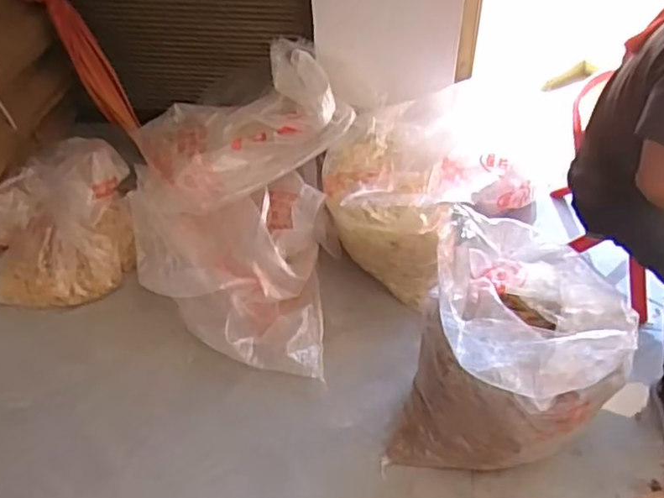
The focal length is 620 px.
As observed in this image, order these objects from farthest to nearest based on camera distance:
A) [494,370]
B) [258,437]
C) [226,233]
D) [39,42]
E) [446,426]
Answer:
[39,42] > [226,233] > [258,437] > [446,426] > [494,370]

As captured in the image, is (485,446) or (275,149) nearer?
(485,446)

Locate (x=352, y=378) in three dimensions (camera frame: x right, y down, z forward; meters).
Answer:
(0.048, 0.305, 1.464)

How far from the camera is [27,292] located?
1.630 m

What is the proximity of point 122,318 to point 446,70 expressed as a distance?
1.058 meters

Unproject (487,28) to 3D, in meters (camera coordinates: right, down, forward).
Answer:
(0.626, -0.885, 2.508)

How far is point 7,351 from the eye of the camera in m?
1.608

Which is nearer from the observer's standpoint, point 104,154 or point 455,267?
point 455,267

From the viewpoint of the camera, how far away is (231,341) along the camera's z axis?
1.489 metres

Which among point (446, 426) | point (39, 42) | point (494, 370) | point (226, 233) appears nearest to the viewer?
point (494, 370)

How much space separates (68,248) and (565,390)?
125.5 centimetres

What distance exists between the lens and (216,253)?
1567 millimetres

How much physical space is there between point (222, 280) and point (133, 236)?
12.31 inches

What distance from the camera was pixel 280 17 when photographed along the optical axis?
2.004m

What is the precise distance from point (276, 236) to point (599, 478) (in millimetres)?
923

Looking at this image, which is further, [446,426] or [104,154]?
[104,154]

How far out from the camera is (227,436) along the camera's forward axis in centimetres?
140.8

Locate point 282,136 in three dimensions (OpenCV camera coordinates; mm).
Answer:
(-128, -293, 1640)

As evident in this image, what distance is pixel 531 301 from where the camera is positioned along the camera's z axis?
131.6 cm

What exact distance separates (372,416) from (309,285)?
1.306 feet

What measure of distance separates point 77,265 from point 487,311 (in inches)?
41.50

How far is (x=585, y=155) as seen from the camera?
136.6 centimetres

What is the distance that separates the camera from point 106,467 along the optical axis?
54.20 inches
